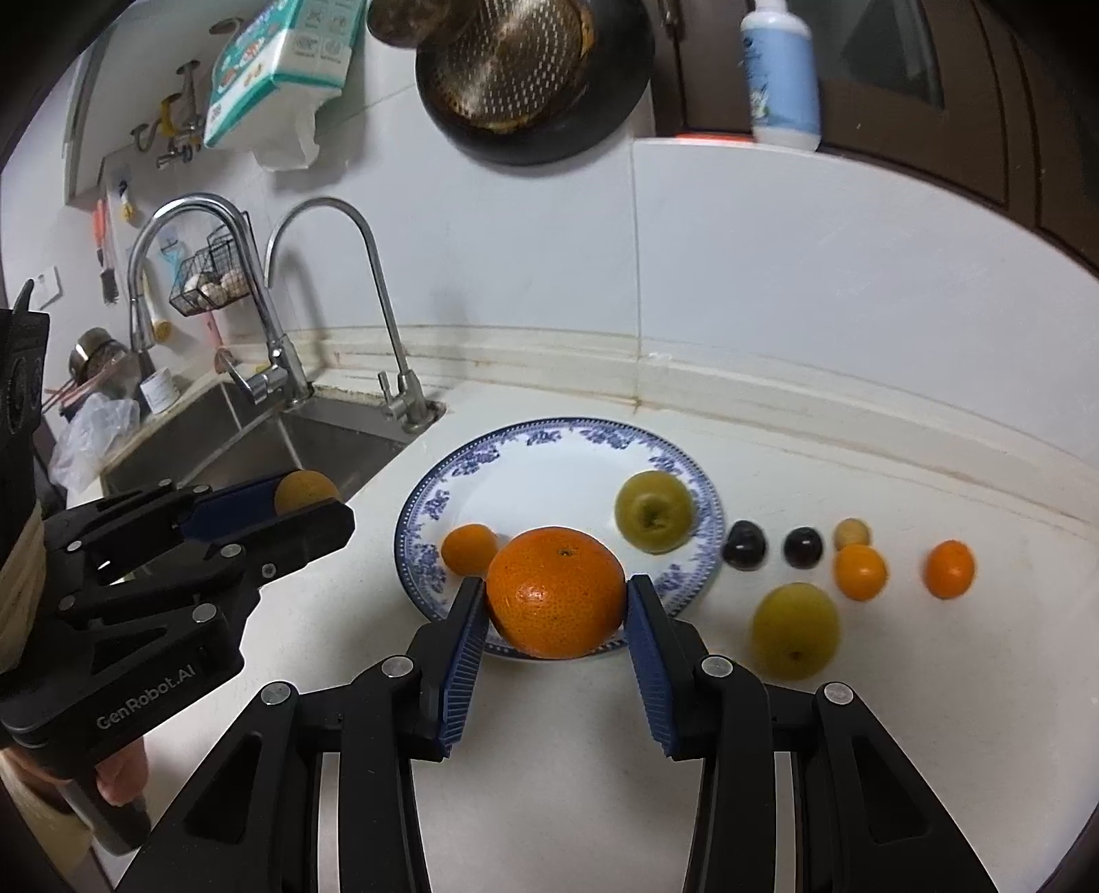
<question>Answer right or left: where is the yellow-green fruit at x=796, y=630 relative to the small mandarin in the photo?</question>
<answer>right</answer>
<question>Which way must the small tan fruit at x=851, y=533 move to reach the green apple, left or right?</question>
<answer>left</answer>
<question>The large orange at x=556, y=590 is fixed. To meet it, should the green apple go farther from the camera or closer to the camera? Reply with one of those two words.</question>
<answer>closer</answer>
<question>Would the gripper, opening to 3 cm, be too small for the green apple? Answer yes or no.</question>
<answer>Yes</answer>
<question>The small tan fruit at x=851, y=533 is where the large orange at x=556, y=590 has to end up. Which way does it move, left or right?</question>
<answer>right</answer>
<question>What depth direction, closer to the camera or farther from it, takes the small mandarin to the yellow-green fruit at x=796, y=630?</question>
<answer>closer</answer>
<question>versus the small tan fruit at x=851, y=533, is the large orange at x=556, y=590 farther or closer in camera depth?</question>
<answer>closer</answer>
